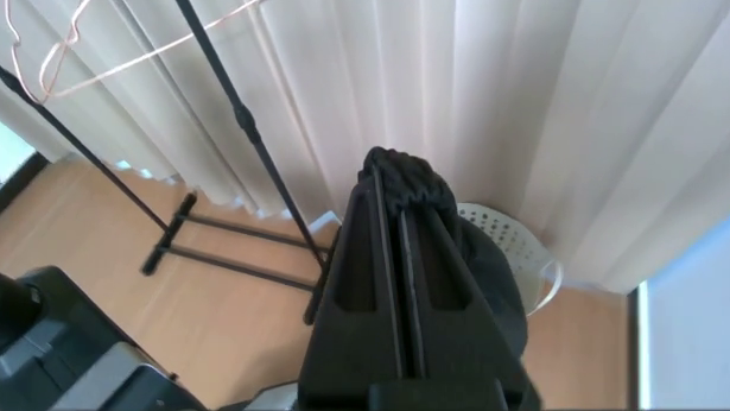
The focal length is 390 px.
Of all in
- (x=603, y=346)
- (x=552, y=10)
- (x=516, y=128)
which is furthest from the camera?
(x=603, y=346)

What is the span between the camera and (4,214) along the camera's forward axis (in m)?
1.958

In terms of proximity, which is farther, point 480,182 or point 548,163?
point 480,182

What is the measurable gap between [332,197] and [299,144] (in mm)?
219

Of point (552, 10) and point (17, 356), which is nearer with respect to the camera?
point (17, 356)

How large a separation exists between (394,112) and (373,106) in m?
0.057

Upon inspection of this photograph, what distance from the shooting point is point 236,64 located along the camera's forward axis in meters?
0.976

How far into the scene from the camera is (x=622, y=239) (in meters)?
1.035

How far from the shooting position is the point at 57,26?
107.5 cm

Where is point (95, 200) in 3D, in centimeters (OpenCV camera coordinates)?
(-134.4, -2.7, 190.5)

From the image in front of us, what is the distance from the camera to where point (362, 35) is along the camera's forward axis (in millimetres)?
786

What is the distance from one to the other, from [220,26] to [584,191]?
3.086 ft

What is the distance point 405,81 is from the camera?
84.8 centimetres

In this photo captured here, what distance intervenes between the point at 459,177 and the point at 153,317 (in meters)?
1.282

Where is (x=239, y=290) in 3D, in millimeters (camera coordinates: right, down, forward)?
(-491, 332, 1509)

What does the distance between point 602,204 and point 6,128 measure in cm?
259.1

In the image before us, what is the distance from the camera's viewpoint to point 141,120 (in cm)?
139.1

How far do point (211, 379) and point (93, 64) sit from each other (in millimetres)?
1103

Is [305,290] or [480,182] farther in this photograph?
[305,290]

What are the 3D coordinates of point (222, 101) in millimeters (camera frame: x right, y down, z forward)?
(-421, -307, 1142)

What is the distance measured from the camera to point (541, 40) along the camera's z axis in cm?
65.9

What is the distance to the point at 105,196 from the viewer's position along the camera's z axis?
1910mm

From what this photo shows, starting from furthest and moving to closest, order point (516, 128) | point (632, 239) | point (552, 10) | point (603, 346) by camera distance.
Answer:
point (603, 346), point (632, 239), point (516, 128), point (552, 10)
